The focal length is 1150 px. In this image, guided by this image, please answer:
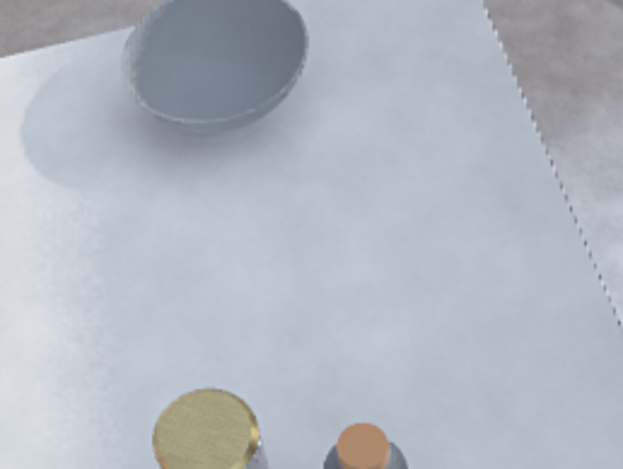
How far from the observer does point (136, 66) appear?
3.312ft

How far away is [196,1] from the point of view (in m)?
1.039

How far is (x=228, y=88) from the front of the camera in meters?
1.025

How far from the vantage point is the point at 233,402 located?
70.7cm

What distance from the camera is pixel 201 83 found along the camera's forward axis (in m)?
1.031

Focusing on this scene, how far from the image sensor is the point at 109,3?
243.9 cm

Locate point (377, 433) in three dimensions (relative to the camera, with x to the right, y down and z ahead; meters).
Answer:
(0.039, 0.118, 0.691)

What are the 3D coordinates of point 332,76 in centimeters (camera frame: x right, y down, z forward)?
(1.6, -13.7, 102.7)

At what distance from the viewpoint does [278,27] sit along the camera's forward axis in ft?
3.372

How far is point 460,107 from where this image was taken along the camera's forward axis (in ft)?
3.257

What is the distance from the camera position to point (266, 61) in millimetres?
1034

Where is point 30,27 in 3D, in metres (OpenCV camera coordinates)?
(-0.595, -0.440, 2.420)
